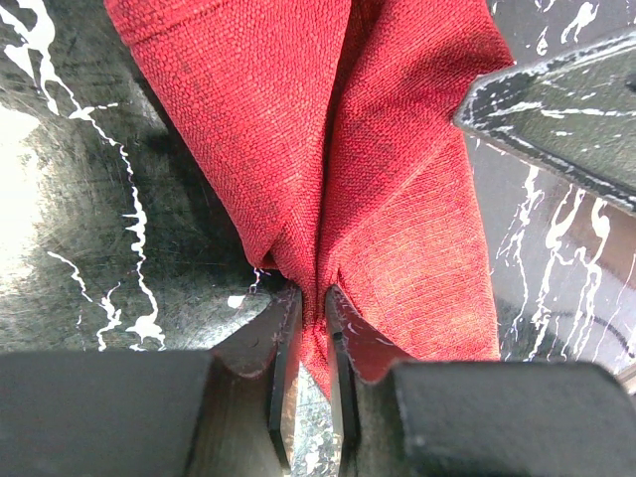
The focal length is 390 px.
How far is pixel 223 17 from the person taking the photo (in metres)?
0.08

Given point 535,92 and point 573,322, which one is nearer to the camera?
point 535,92

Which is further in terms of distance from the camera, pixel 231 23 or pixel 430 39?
pixel 430 39

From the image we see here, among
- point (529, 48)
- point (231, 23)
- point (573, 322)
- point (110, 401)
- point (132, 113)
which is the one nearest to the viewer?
point (110, 401)

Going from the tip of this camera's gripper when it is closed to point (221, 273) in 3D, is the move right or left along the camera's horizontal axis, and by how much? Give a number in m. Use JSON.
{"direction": "left", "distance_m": 0.033}

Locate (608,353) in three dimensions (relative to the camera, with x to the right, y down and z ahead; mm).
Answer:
(249, 96, 330)

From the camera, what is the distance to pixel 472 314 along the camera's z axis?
0.540ft

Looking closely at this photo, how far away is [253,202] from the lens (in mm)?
106

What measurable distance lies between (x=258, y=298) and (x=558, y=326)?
0.23m

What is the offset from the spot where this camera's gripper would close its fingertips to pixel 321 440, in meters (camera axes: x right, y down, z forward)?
(0.003, 0.082, 0.047)

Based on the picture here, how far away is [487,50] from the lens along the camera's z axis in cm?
11.0

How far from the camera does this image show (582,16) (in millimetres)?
168

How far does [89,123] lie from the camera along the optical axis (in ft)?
0.33

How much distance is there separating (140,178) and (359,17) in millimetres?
82

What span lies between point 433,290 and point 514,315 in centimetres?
11.2

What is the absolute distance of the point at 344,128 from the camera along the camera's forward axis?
11.3 centimetres

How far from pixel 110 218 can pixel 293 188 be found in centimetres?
5.5

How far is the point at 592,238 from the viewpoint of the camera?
24.4 centimetres

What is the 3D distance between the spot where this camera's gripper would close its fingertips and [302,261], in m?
0.03

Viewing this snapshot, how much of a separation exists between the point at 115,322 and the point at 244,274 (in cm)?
4.5

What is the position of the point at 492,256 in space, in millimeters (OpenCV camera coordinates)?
(91, 8, 203)

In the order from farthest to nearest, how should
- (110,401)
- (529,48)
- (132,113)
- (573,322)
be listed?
(573,322)
(529,48)
(132,113)
(110,401)

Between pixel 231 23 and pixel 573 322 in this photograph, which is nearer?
pixel 231 23

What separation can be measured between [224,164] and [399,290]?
8.6 cm

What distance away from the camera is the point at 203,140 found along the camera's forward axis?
0.316 ft

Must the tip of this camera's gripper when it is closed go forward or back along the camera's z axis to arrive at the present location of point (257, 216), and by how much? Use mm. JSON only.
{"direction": "back", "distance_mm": 41}

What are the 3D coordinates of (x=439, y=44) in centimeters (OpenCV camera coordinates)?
(3.4, -5.5, 10.8)
